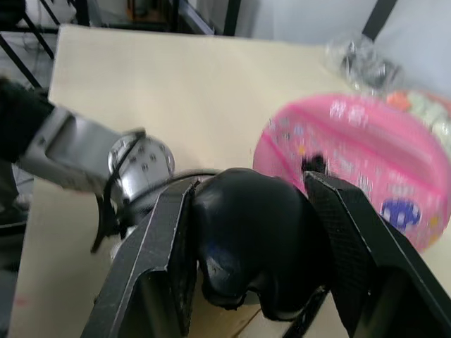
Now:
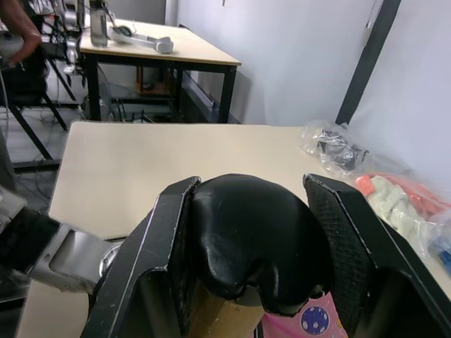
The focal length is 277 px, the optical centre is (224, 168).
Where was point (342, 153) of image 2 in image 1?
[372, 70]
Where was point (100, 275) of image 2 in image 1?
[110, 171]
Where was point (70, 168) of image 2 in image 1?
[62, 73]
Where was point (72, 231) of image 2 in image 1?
[72, 117]
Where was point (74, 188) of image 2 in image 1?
[68, 93]
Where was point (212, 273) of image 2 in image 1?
on the gripper
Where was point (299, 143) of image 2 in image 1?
[319, 61]
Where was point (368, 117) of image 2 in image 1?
[398, 34]
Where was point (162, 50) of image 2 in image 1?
out of view
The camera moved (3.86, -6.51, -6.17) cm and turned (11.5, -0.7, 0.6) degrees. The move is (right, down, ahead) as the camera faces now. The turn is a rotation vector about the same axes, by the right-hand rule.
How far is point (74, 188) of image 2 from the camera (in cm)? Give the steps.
Match in image 1: (68, 93)
Lens distortion: small
Without the rotation = (68, 93) rotated by (-11.5, 0.7, -0.6) degrees = (77, 152)
Disparity in y = 152 − 188 = -36 px
Pixels from centre = 152 − 168 = -16 px
Depth = (focal length × move down − pixels from centre × move ahead) ÷ disparity = (277 × (-6.51) − (-16) × (-6.17)) ÷ (-36) = (-1803.27 − 98.72) ÷ (-36) = -1901.99 ÷ (-36) = 52.8 cm
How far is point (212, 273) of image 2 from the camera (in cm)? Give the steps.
Match in image 1: it moves with the camera, so can't triangulate
Estimated depth ≈ 6.4 cm
